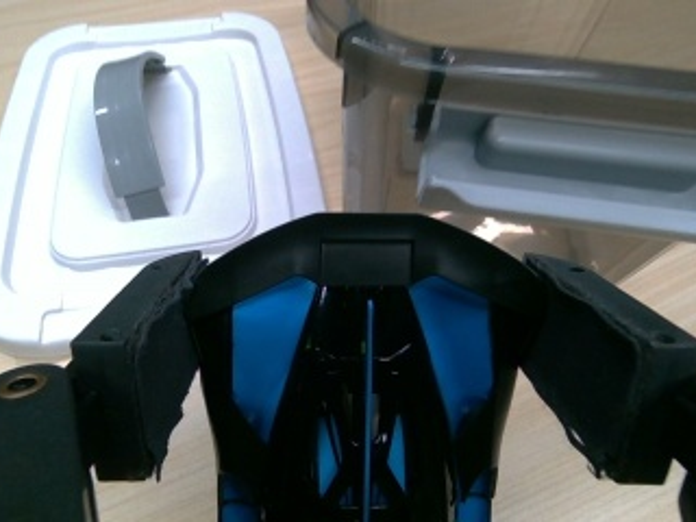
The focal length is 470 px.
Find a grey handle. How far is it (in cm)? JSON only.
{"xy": [127, 135], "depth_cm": 22.2}
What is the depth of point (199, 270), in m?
0.093
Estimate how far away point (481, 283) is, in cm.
8.1
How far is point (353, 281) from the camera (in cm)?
8.0
